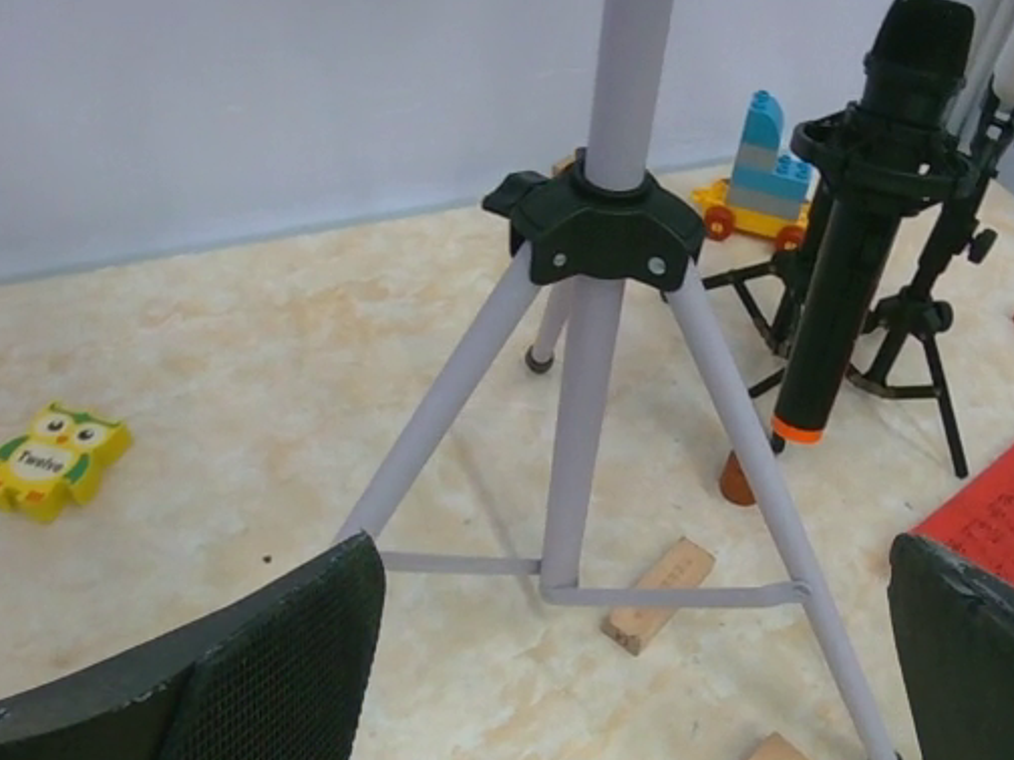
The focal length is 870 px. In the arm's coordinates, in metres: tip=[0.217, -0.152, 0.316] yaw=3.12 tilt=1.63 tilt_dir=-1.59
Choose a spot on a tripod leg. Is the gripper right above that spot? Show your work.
Tripod leg: pixel (689, 302)
Going straight down, the gripper lands: below the picture
Gap right in the picture ≈ 0.026 m
Gap up in the picture ≈ 0.148 m
Picture right, in the arm's axes = (cos(yaw), sin(yaw)) = (cos(3.12), sin(3.12)) = (-1.000, 0.022)
Picture up, in the arm's axes = (-sin(yaw), cos(yaw)) = (-0.022, -1.000)
Move = gap right × picture right + gap up × picture up = 0.026 × (-1.000, 0.022) + 0.148 × (-0.022, -1.000) = (-0.029, -0.147) m
New position = tip + move = (0.217, -0.152) + (-0.029, -0.147) = (0.188, -0.299) m
Distance to move = √((-0.029)² + (-0.147)²) = 0.150 m
Lined up (within 0.02 m)? 0.150 ≥ 0.02, so no
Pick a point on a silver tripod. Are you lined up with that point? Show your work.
Silver tripod: pixel (606, 232)
Going straight down, the gripper lands: below the picture
Gap right in the picture ≈ -0.004 m
Gap up in the picture ≈ 0.151 m
Picture right, in the arm's axes = (cos(yaw), sin(yaw)) = (cos(3.12), sin(3.12)) = (-1.000, 0.022)
Picture up, in the arm's axes = (-sin(yaw), cos(yaw)) = (-0.022, -1.000)
Move = gap right × picture right + gap up × picture up = -0.004 × (-1.000, 0.022) + 0.151 × (-0.022, -1.000) = (0.001, -0.151) m
New position = tip + move = (0.217, -0.152) + (0.001, -0.151) = (0.218, -0.303) m
Distance to move = √(0.001² + (-0.151)²) = 0.151 m
Lined up (within 0.02 m)? 0.151 ≥ 0.02, so no
